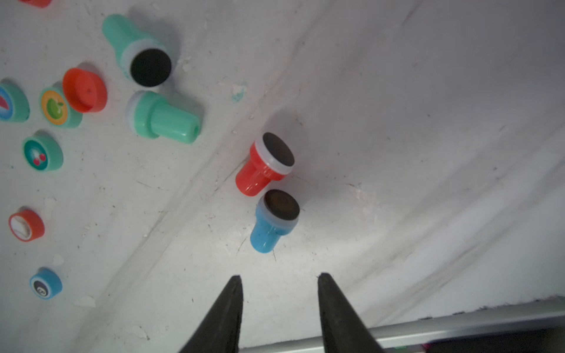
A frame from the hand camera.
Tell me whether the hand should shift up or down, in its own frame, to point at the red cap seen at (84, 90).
In the end effector's frame, pointing straight at the red cap seen at (84, 90) requires the gripper to move up.
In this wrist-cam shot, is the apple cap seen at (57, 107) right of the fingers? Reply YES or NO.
NO
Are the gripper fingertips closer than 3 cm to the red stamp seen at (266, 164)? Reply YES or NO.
NO
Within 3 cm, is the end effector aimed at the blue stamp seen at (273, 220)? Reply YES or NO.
YES
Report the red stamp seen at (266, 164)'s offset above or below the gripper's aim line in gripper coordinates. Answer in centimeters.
In the gripper's frame, the vertical correction needed to align with the red stamp seen at (266, 164) is 4.5 cm up.
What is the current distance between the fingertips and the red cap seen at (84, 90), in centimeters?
Around 17.7 cm to the red cap seen at (84, 90).
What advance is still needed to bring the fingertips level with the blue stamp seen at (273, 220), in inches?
About 1.0 in along the axis.
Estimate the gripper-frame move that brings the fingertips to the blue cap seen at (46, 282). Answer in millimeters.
In the tool frame, the offset from the fingertips to the blue cap seen at (46, 282) is 221 mm to the left, 83 mm down and 59 mm forward.
